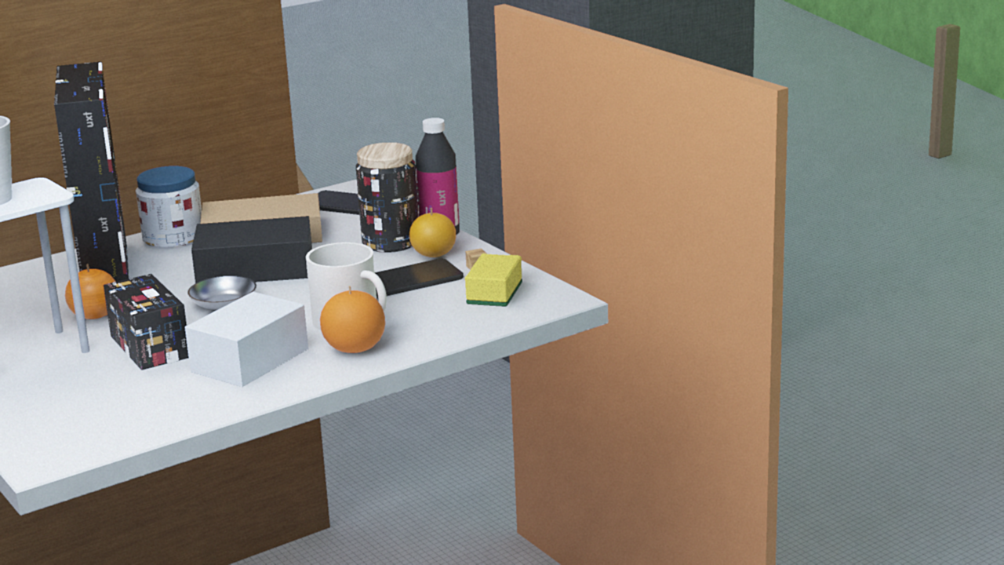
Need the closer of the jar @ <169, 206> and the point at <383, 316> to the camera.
The point at <383, 316>

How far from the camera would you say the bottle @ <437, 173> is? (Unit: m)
2.32 m

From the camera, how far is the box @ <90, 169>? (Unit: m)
2.13 m

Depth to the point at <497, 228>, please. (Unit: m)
3.63 m

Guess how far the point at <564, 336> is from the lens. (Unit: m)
2.09 m

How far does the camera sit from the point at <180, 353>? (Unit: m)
2.00 m

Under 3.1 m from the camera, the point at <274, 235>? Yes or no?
Yes

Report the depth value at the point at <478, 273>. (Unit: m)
2.13 m

